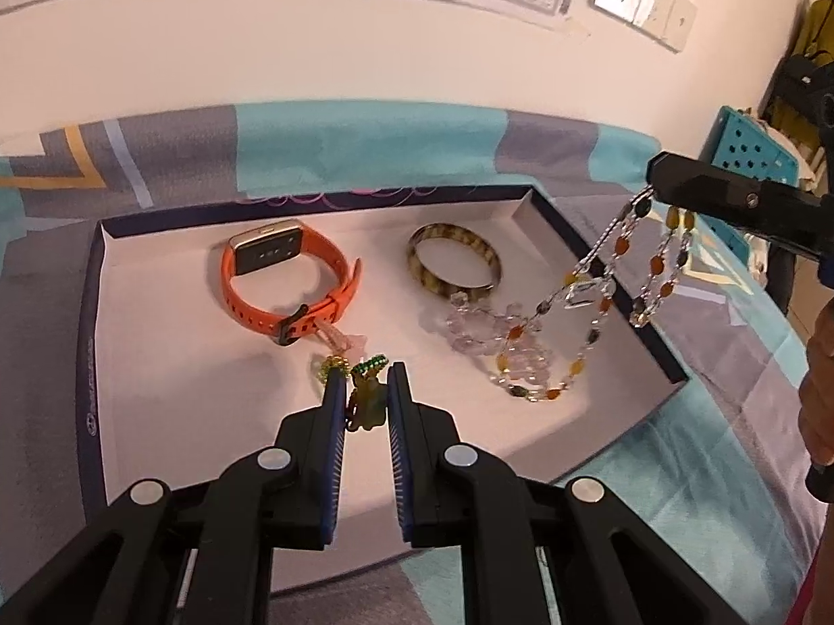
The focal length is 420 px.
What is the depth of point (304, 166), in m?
0.310
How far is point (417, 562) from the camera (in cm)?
13.3
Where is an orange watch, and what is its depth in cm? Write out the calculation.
Pixel: (263, 247)
Opposite edges: (226, 246), (341, 314)
Size in the image = √((341 − 226)² + (314 − 246)²) = 134 px
True size ≈ 6.7 cm
Distance = focal length × true size / size in the image = 420 × 6.7 / 134 = 21.0 cm
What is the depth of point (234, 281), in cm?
21.3
